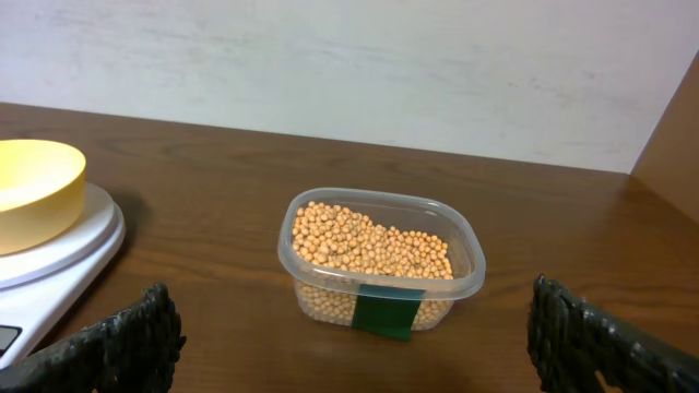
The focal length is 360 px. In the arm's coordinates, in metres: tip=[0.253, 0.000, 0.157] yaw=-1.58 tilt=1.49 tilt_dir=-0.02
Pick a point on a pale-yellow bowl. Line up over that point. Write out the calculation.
Pale-yellow bowl: pixel (42, 164)
Going straight down, the gripper lands: below the image
Error right in the image ≈ -0.266 m
Error up in the image ≈ 0.222 m
Image right, in the arm's axes = (cos(yaw), sin(yaw)) = (cos(-1.58), sin(-1.58)) = (-0.009, -1.000)
Image up, in the arm's axes = (-sin(yaw), cos(yaw)) = (1.000, -0.009)
Move = error right × image right + error up × image up = -0.266 × (-0.009, -1.000) + 0.222 × (1.000, -0.009) = (0.224, 0.264) m
Goal = tip + move = (0.253, 0.000) + (0.224, 0.264) = (0.477, 0.264) m
Distance to move = √(0.224² + 0.264²) = 0.346 m
Lined up already (within 0.02 m)? 0.346 ≥ 0.02, so no
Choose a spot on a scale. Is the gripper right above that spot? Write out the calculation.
Scale: pixel (49, 272)
Going straight down, the gripper lands: below the image
Error right in the image ≈ -0.214 m
Error up in the image ≈ 0.139 m
Image right, in the arm's axes = (cos(yaw), sin(yaw)) = (cos(-1.58), sin(-1.58)) = (-0.009, -1.000)
Image up, in the arm's axes = (-sin(yaw), cos(yaw)) = (1.000, -0.009)
Move = error right × image right + error up × image up = -0.214 × (-0.009, -1.000) + 0.139 × (1.000, -0.009) = (0.141, 0.213) m
Goal = tip + move = (0.253, 0.000) + (0.141, 0.213) = (0.394, 0.213) m
Distance to move = √(0.141² + 0.213²) = 0.255 m
Lined up (within 0.02 m)? 0.255 ≥ 0.02, so no
